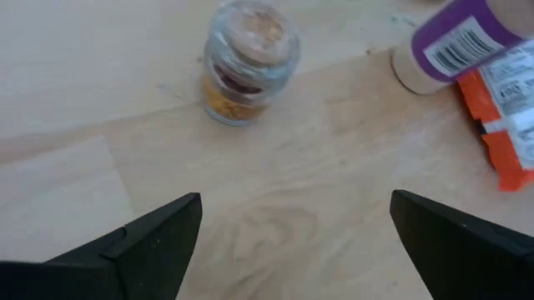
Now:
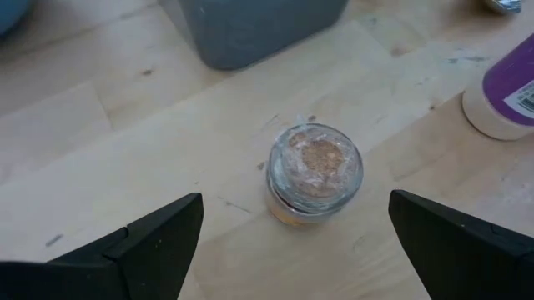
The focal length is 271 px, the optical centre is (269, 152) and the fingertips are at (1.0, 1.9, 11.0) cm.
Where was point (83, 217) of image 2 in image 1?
out of view
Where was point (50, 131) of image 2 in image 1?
out of view
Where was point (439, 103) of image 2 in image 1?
[374, 50]
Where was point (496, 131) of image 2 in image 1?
[414, 83]
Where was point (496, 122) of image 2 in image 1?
[414, 74]
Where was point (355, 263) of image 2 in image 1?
[277, 164]
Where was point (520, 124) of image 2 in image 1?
[432, 78]
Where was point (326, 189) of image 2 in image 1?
[265, 56]
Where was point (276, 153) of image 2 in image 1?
[220, 18]
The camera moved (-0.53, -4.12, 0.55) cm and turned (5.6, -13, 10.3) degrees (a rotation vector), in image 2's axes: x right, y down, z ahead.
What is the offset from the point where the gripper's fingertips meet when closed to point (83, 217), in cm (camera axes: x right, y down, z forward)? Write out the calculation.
Match in image 1: out of view, so can't triangulate
Depth ≈ 14.4 cm
Right of the camera = (x - centre x) * depth / focal length = (83 - 269) * 14.4 / 271 = -9.9 cm
Down from the camera = (y - centre y) * depth / focal length = (217 - 152) * 14.4 / 271 = 3.5 cm
Offset = (right, down, depth) - fingertips = (-9.9, 3.5, 14.4) - (1.0, 1.9, 11.0) = (-10.9, 1.6, 3.4) cm
Between the fingers? no
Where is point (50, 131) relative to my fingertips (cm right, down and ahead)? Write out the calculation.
Match in image 1: out of view, so can't triangulate
Depth ≈ 16.1 cm
Right of the camera ≈ -13.2 cm
Down from the camera ≈ -1.3 cm
Offset = (right, down, depth) - fingertips = (-13.2, -1.3, 16.1) - (1.0, 1.9, 11.0) = (-14.2, -3.2, 5.1) cm
Between the fingers? no
